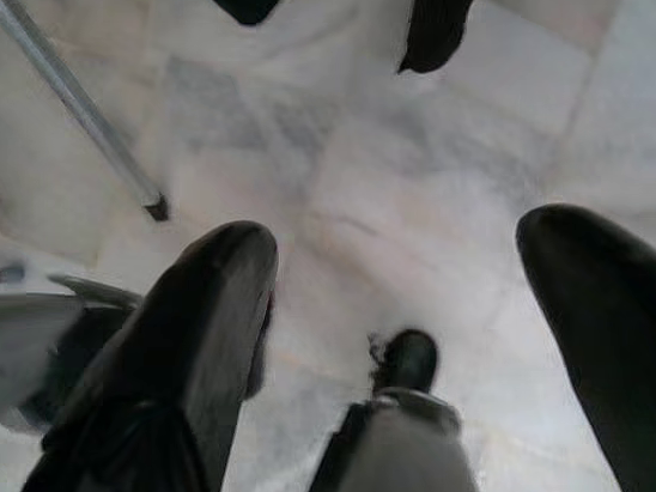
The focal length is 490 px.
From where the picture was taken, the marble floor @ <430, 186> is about 631 mm away.
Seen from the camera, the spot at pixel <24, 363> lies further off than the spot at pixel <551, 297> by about 200 mm.
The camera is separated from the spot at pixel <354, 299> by 647 mm.
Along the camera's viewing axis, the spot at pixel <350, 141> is 647 mm out.
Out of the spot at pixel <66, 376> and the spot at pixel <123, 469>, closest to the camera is the spot at pixel <123, 469>.
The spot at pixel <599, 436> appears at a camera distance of 81 mm.
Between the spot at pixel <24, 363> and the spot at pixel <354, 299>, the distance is 418 mm.
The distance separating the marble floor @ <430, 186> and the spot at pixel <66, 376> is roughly 466 mm.
